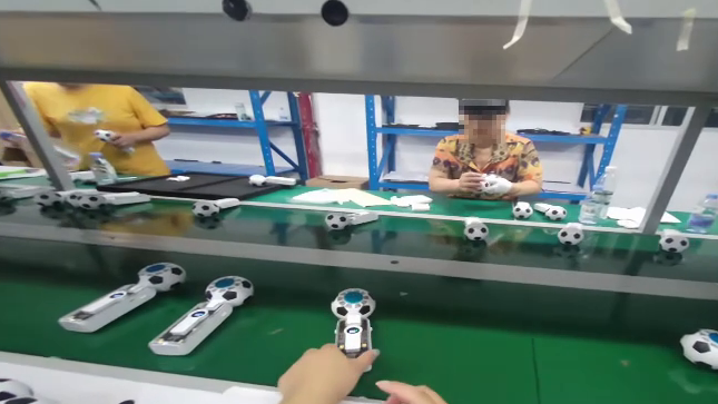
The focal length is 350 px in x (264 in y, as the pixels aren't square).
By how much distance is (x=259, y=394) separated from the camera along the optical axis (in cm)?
40.0

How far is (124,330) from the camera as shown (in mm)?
583

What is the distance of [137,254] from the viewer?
1.975 metres

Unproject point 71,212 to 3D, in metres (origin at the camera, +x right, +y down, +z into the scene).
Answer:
(-0.906, 0.066, 1.426)

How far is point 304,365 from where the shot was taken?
0.364 m

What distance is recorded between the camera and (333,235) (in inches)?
41.18

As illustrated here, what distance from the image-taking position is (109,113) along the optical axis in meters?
2.001

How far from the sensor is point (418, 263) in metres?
0.774

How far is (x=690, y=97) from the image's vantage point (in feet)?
2.460

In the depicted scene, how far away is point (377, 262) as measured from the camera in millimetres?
776
